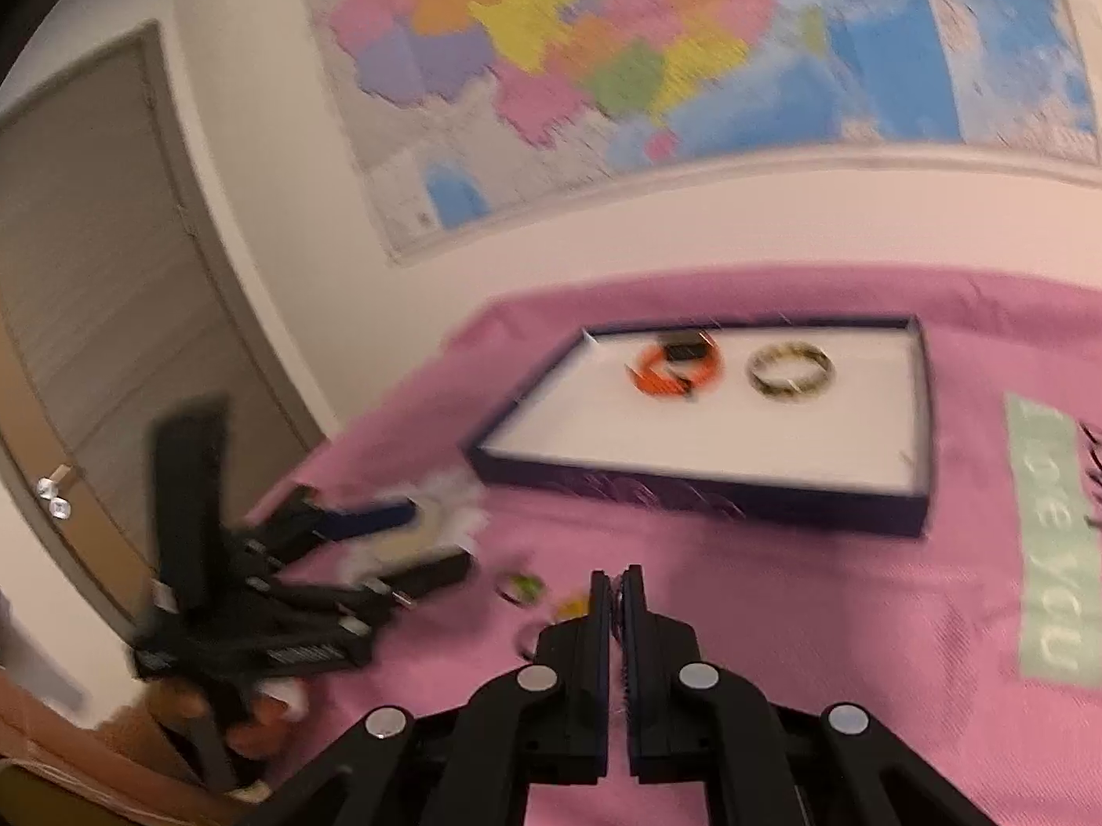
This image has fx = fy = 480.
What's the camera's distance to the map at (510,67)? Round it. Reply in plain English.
The estimated depth of the map at (510,67) from the camera is 15 inches.

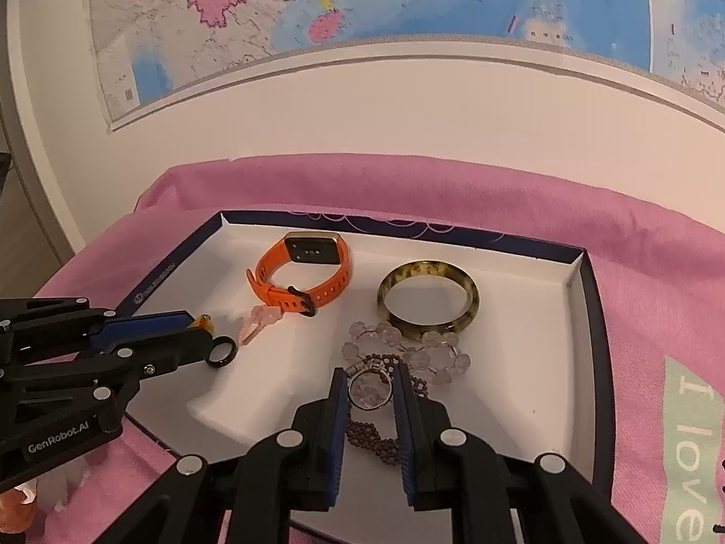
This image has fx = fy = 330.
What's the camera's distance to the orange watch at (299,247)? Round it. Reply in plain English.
The estimated depth of the orange watch at (299,247) from the camera is 9 inches.

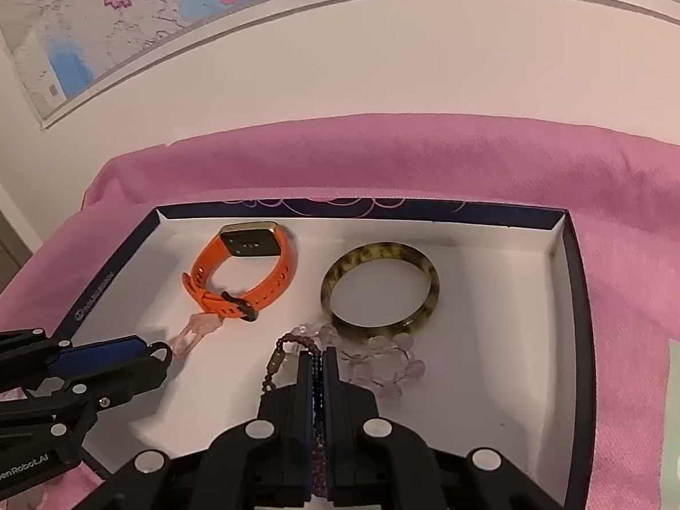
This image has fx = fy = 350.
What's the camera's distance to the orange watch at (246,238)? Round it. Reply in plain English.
The estimated depth of the orange watch at (246,238) from the camera is 9 inches.

